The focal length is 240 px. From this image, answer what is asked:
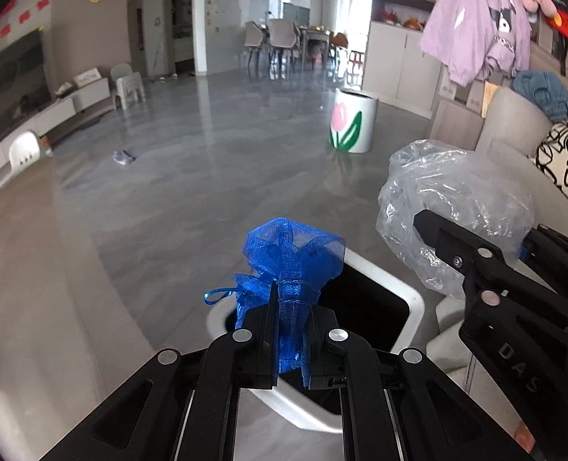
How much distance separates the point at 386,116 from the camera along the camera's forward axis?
1.728 meters

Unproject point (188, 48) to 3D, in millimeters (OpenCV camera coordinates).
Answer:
(-1719, -3257, 3135)

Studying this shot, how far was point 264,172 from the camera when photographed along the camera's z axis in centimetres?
102.8

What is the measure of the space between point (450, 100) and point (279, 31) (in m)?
3.036

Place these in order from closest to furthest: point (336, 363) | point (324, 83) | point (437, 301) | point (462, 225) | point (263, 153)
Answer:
1. point (336, 363)
2. point (462, 225)
3. point (437, 301)
4. point (263, 153)
5. point (324, 83)

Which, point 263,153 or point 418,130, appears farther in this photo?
point 418,130

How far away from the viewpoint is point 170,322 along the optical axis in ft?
1.760

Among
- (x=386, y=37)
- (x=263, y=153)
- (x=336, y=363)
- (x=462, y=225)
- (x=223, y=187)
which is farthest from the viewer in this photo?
(x=386, y=37)

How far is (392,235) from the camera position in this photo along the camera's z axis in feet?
0.422

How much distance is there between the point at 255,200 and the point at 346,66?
13.953 ft

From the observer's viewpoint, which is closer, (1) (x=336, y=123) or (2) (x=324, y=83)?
(1) (x=336, y=123)

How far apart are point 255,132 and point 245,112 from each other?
421mm

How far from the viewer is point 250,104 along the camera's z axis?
176.0 centimetres

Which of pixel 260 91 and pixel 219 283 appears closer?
pixel 219 283

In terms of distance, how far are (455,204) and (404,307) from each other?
0.225 metres

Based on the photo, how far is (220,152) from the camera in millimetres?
1149

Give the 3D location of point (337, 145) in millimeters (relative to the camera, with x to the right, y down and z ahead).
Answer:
(276, -437, 1167)

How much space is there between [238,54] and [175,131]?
2824mm

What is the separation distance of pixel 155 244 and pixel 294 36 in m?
3.336

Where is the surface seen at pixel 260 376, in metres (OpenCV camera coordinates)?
(-0.007, 0.045, 0.065)

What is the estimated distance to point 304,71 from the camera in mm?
3192

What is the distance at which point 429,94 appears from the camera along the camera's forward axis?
5.456ft

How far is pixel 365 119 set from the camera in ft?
3.379
